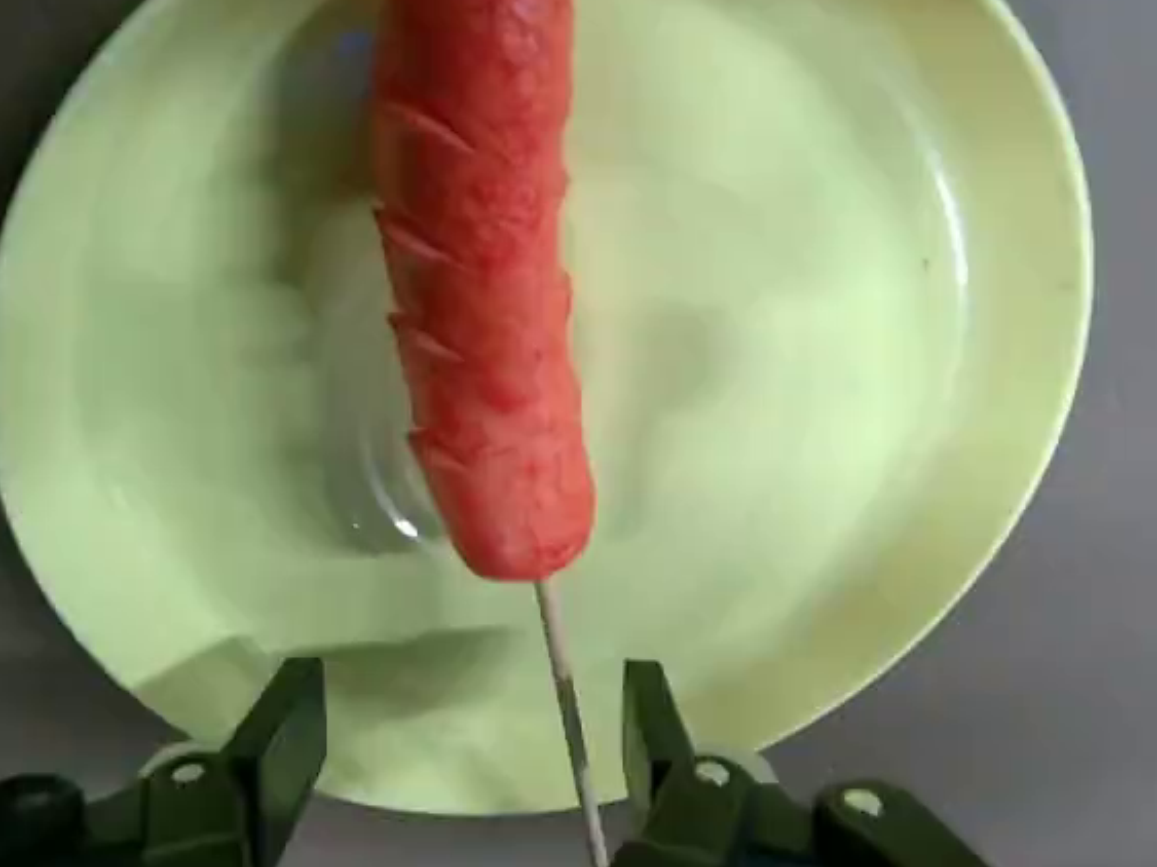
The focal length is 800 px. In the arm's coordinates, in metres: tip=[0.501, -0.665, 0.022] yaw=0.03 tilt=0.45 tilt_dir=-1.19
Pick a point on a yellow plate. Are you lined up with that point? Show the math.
Yellow plate: pixel (845, 344)
Spot straight below the gripper: (466, 619)
Offset right in the image ~ 0.076 m
Offset up in the image ~ 0.060 m
Image right, in the arm's axes = (cos(yaw), sin(yaw)) = (cos(0.03), sin(0.03)) = (1.000, 0.030)
Image up, in the arm's axes = (-sin(yaw), cos(yaw)) = (-0.030, 1.000)
Move = offset right * image right + offset up * image up = 0.076 * (1.000, 0.030) + 0.060 * (-0.030, 1.000) = (0.074, 0.062) m
Target = tip + move = (0.501, -0.665) + (0.074, 0.062) = (0.575, -0.603) m
Distance to move = sqrt(0.074**2 + 0.062**2) = 0.097 m
Lined up (within 0.02 m)? 0.097 >= 0.02, so no
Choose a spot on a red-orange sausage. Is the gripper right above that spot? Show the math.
Red-orange sausage: pixel (473, 241)
Spot straight below the gripper: (466, 619)
Offset right in the image ~ 0.003 m
Offset up in the image ~ 0.092 m
Image right, in the arm's axes = (cos(yaw), sin(yaw)) = (cos(0.03), sin(0.03)) = (1.000, 0.030)
Image up, in the arm's axes = (-sin(yaw), cos(yaw)) = (-0.030, 1.000)
Move = offset right * image right + offset up * image up = 0.003 * (1.000, 0.030) + 0.092 * (-0.030, 1.000) = (0.000, 0.092) m
Target = tip + move = (0.501, -0.665) + (0.000, 0.092) = (0.501, -0.573) m
Distance to move = sqrt(0.000**2 + 0.092**2) = 0.092 m
Lined up (within 0.02 m)? 0.092 >= 0.02, so no
